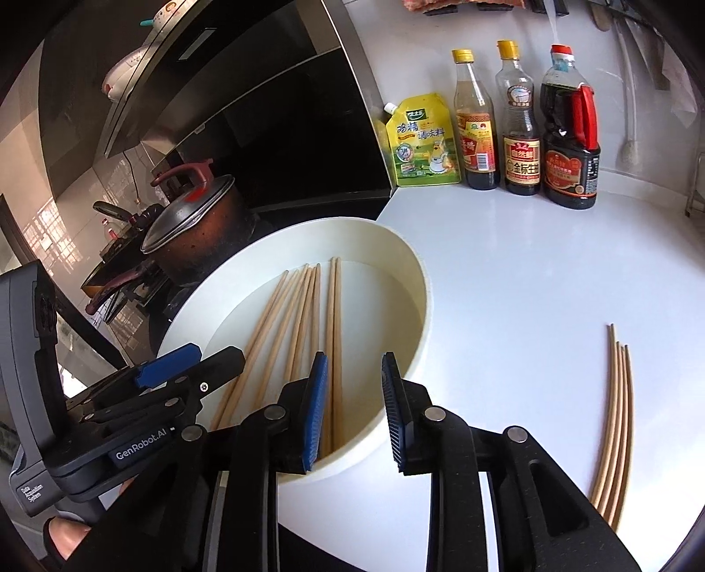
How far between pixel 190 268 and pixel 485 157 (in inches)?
18.96

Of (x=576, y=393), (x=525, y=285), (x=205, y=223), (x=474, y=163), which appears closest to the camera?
(x=576, y=393)

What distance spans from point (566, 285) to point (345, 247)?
0.856ft

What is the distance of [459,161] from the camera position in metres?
0.418

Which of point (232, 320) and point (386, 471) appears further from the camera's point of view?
point (232, 320)

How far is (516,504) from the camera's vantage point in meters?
0.044

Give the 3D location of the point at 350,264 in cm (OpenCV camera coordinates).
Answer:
(-0.4, -4.4, 32.0)

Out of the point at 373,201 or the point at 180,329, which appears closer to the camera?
the point at 180,329

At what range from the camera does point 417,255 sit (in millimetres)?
208

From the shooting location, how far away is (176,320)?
0.903 feet

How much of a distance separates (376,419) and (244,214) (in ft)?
1.210

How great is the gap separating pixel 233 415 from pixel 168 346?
4.56 inches

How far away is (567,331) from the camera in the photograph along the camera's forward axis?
7.78 inches

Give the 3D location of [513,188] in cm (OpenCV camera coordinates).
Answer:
(26.3, -18.5, 36.4)

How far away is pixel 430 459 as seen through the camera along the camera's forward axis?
6.6 cm

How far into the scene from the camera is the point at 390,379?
0.329ft

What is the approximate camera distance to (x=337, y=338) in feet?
0.817

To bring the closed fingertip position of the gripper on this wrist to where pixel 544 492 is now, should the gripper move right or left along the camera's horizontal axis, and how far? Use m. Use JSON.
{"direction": "right", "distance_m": 0.051}

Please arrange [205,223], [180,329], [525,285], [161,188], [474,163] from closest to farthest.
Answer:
[525,285]
[180,329]
[205,223]
[474,163]
[161,188]

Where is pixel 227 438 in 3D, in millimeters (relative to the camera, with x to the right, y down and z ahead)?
(-40, 43, 71)

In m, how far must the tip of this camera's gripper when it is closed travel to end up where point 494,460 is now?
0.078

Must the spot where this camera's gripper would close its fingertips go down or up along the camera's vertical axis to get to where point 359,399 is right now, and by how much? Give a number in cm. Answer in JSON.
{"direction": "down", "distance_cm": 4.2}

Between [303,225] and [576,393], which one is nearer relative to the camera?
[576,393]

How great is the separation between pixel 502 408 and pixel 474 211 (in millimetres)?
294

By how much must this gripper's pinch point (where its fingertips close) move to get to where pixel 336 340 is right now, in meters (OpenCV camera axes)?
(-0.017, 0.000, 0.118)

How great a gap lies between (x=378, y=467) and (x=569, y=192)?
43.7 cm

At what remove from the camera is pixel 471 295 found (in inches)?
10.52
